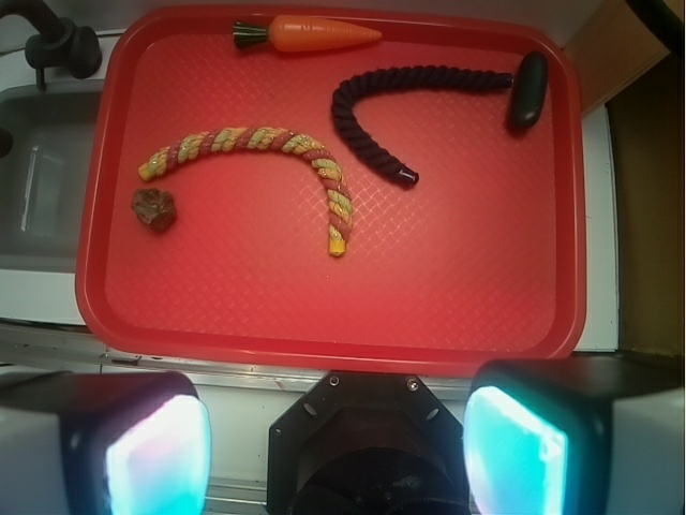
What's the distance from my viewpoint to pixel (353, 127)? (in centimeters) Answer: approximately 28.6 cm
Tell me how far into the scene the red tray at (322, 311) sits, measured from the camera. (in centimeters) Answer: approximately 28.7 cm
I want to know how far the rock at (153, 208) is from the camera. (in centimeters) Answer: approximately 27.1 cm
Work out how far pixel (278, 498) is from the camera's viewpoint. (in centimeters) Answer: approximately 25.2 cm
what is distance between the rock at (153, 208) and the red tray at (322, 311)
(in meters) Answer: approximately 0.155 m
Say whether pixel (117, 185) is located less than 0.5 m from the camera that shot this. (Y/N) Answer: Y
